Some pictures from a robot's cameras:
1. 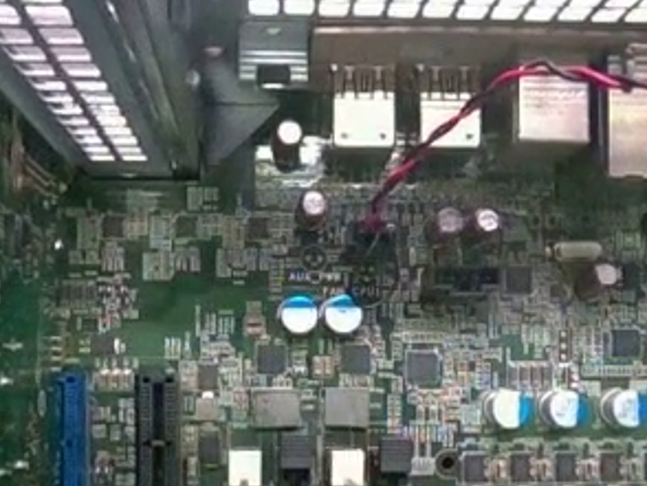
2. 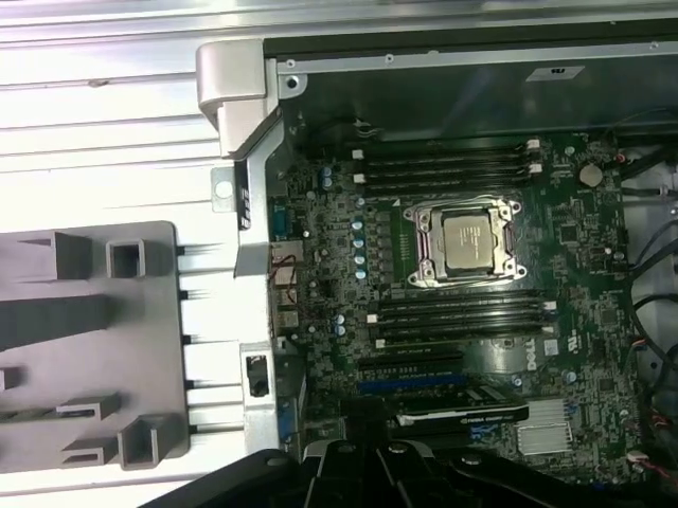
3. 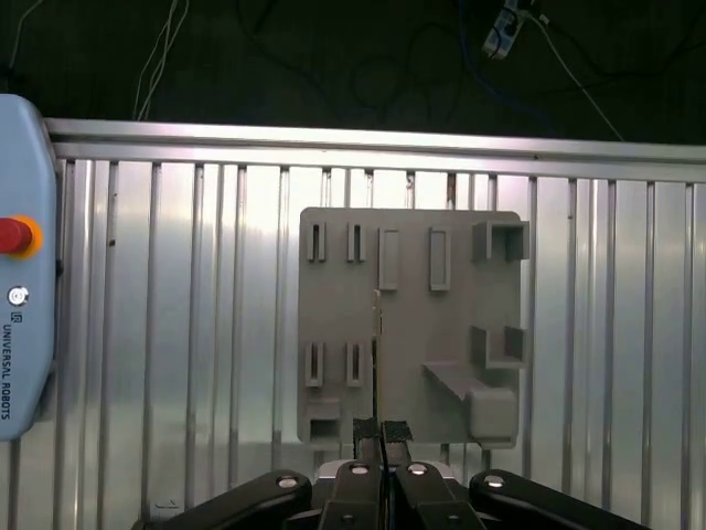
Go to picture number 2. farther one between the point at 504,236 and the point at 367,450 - The point at 504,236.
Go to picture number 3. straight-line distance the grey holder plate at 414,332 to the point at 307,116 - 100 cm.
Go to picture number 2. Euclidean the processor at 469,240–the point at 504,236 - 3 cm.
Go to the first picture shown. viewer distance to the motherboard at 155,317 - 19 cm.
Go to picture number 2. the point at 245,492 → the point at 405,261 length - 28 cm.
